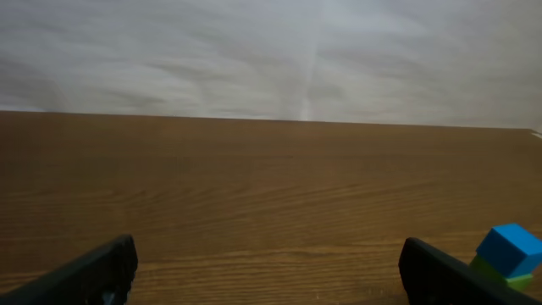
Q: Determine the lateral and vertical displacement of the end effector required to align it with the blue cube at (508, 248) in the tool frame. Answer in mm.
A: It's 187 mm right and 87 mm down.
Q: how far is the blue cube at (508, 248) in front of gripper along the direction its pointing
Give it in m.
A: That'd be 0.092 m.
